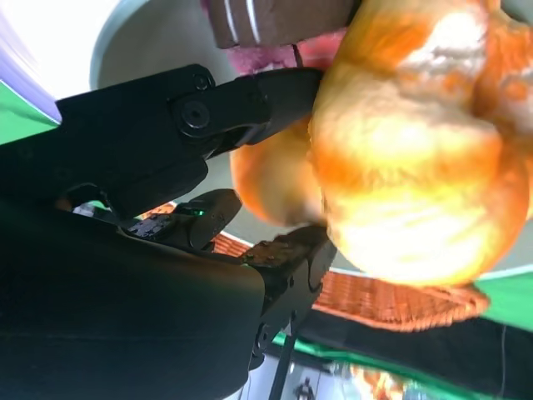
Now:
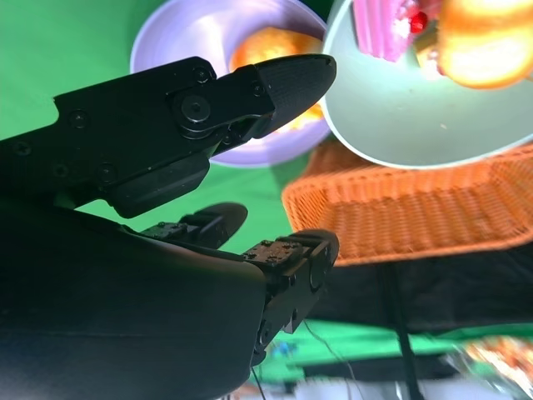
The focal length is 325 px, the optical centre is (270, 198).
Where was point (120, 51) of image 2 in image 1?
out of view
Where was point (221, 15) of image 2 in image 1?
out of view
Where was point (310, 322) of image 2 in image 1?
hidden
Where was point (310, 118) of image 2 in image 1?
hidden
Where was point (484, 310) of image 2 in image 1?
[373, 345]
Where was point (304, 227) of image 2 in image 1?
hidden
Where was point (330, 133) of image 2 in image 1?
hidden
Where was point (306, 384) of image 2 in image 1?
hidden
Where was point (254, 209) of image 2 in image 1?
hidden
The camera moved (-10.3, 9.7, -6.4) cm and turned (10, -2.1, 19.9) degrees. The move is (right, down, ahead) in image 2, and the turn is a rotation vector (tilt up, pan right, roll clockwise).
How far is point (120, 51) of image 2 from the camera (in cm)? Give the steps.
Match in image 1: out of view, so can't triangulate
Estimated depth ~ 29.1 cm
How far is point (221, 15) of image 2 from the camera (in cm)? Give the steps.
Match in image 1: out of view, so can't triangulate
Estimated depth ~ 26.0 cm
